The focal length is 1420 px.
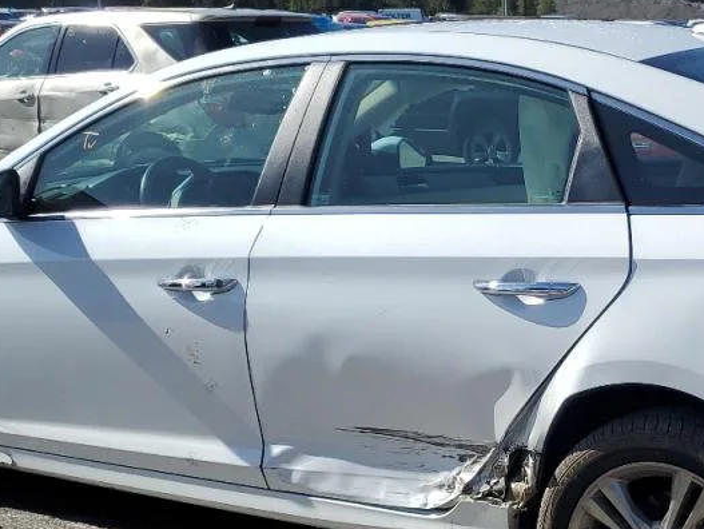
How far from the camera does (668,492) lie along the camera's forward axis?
336cm

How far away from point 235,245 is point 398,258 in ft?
1.90

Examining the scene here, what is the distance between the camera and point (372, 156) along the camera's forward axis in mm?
4018

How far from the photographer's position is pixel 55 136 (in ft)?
15.6

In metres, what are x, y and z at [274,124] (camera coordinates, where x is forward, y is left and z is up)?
(4.25, 0.22, 0.41)

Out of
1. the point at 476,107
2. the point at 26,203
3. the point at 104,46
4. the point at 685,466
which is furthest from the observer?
the point at 104,46

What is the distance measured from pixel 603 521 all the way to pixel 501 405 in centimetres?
39

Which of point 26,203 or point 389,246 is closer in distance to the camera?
point 389,246

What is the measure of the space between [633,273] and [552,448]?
0.50 m

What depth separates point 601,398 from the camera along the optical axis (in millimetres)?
3408

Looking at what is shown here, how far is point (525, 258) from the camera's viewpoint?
3.51m

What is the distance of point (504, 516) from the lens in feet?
11.8

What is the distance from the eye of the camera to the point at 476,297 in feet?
11.7

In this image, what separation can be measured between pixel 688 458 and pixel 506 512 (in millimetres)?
570

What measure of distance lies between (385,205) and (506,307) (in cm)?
56

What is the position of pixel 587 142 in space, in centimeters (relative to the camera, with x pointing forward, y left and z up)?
(358, -59, 31)

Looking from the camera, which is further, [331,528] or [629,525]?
[331,528]

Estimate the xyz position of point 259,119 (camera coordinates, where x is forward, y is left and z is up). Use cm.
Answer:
(430, 27, 42)

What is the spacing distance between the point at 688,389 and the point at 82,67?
8.90 m

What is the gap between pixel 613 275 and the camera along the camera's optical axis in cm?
337

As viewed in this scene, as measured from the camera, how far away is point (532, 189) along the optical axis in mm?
3685

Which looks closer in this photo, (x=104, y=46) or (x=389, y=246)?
(x=389, y=246)

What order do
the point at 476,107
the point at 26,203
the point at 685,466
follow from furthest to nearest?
1. the point at 26,203
2. the point at 476,107
3. the point at 685,466
